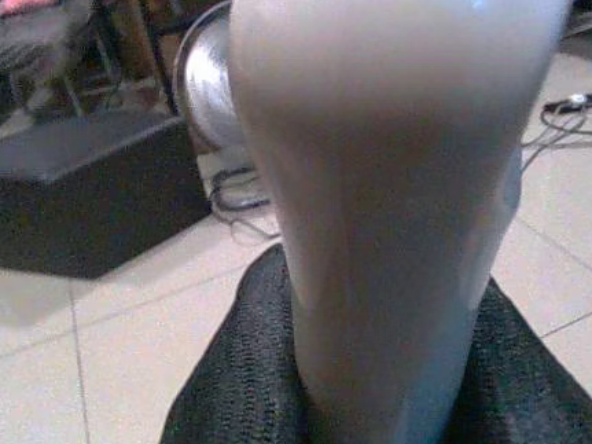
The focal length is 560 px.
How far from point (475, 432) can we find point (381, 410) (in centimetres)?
1.2

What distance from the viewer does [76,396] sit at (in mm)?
1036

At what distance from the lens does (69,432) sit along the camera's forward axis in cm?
97.5

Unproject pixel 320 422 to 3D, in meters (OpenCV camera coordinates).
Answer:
(0.003, 0.022, 0.062)

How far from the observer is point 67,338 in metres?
1.159

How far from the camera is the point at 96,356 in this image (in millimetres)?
1108

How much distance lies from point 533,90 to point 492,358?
0.031 meters

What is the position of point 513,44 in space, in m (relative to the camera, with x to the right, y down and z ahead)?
(0.023, -0.019, 0.060)

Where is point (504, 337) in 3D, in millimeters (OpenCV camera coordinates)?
(25, 14, 66)

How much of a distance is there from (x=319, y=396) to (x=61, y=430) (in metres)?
1.063

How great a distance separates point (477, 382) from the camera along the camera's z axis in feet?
0.206

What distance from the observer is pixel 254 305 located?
2.73 inches

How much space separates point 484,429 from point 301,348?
0.071 feet

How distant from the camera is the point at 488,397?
61 mm

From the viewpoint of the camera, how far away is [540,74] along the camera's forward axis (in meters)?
0.063

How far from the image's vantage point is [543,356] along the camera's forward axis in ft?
0.216

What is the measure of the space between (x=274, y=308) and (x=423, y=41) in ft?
0.113
